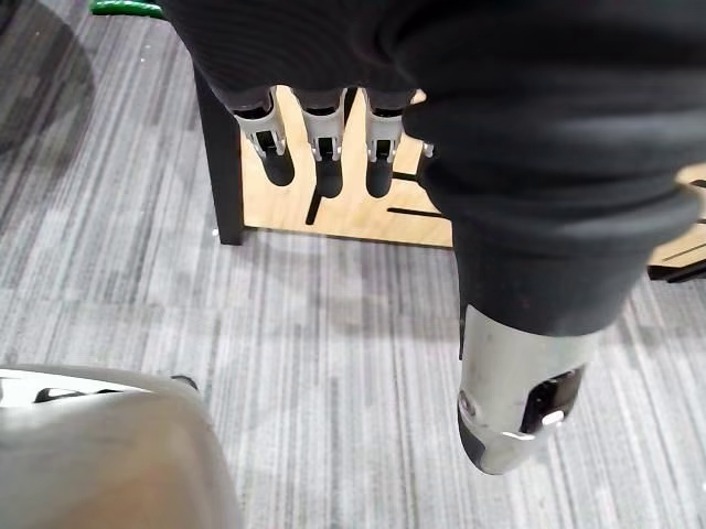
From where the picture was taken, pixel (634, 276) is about 0.065 m away.
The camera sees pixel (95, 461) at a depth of 0.151 m.
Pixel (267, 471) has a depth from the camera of 0.522 m.
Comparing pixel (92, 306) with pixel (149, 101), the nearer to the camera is pixel (92, 306).
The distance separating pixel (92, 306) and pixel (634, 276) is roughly 0.696 m.
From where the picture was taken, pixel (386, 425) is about 0.599 m away.
